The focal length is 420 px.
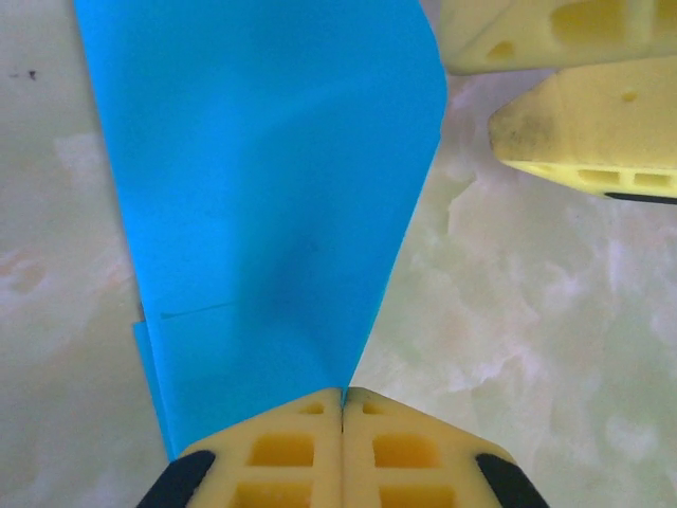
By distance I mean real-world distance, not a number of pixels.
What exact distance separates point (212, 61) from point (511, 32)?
3.25 inches

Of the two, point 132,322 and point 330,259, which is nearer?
point 132,322

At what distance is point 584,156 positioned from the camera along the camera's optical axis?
0.350ft

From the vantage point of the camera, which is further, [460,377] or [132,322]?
[460,377]

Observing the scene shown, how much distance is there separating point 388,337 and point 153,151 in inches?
3.19

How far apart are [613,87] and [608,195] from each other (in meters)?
0.032

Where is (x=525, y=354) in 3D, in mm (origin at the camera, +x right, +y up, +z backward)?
(62, -33, -137)

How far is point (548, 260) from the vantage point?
152 millimetres

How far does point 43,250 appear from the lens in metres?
0.093

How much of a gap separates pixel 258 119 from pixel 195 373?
2.80 inches

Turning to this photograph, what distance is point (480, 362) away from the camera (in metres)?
0.130

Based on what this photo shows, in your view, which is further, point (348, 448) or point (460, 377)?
point (460, 377)

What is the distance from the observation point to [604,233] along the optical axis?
6.61 inches

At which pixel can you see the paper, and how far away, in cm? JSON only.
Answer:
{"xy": [266, 191], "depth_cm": 11.6}

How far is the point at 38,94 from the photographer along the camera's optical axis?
0.331 feet

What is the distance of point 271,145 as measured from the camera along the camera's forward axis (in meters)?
0.119

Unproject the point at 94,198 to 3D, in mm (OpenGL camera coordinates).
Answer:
(-59, 13, -100)

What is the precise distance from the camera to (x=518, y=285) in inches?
5.66
